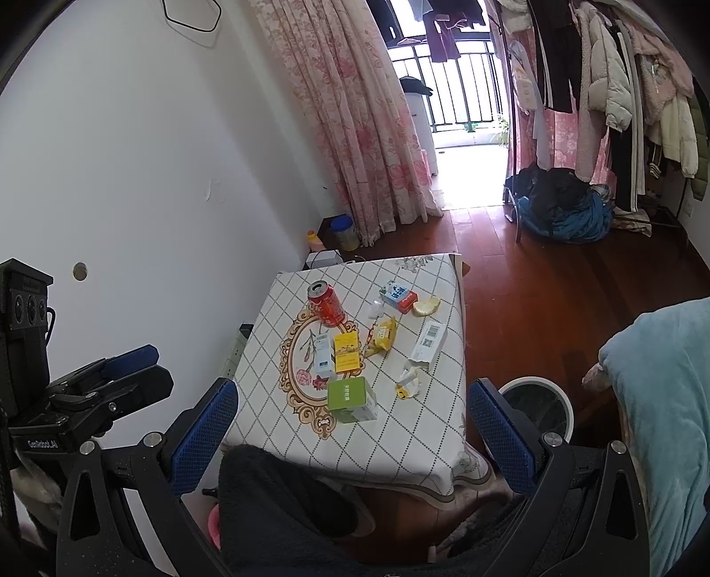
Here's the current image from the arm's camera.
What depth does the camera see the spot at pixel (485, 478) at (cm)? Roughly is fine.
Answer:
roughly 44 centimeters
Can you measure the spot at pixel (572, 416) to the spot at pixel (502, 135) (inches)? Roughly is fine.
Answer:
roughly 108 inches
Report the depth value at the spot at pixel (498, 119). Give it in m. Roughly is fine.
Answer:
roughly 2.10 meters
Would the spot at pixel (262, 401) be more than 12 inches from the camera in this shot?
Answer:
yes
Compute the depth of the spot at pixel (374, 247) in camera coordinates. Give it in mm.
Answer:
roughly 1584 millimeters
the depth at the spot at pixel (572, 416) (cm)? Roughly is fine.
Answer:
roughly 47 centimeters
